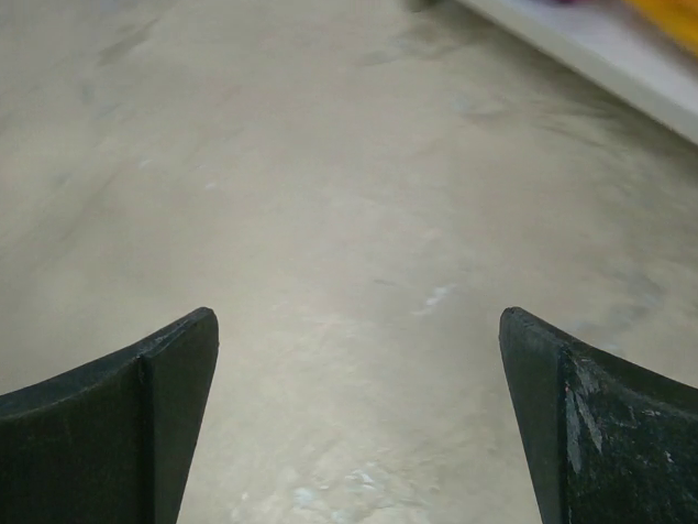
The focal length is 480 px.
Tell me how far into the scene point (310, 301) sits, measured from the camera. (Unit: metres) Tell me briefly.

Looks like 0.291 metres.

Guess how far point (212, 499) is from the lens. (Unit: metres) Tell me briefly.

Maybe 0.262 metres.

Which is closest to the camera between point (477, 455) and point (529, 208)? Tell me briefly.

That would be point (477, 455).

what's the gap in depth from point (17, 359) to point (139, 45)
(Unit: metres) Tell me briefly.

0.101 metres behind.

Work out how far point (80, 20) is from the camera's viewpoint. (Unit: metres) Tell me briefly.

0.491 metres from the camera.

